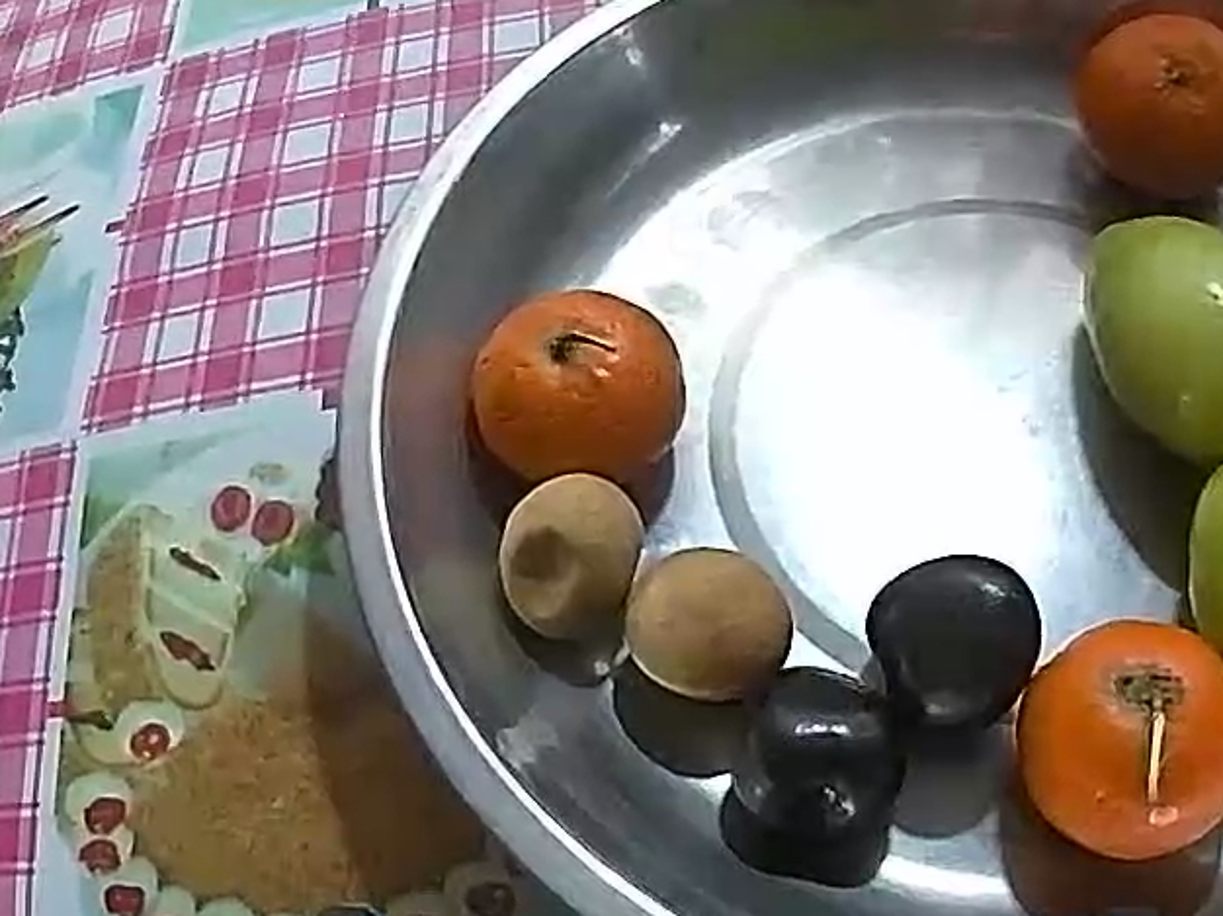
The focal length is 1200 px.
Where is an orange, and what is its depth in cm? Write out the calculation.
Position in the image: (1130, 725)
Edges: (1135, 622), (1135, 860)
Size in the image = 860 - 622 = 238 px
True size: about 3.6 cm
Distance = focal length * true size / size in the image = 1200 * 3.6 / 238 = 18.2 cm
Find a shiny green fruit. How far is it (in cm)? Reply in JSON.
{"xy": [1196, 329], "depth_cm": 18.6}
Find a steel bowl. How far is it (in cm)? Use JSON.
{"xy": [815, 153], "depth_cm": 24.6}
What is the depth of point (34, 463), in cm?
23.2
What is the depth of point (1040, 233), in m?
0.237
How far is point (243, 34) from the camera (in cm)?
28.1
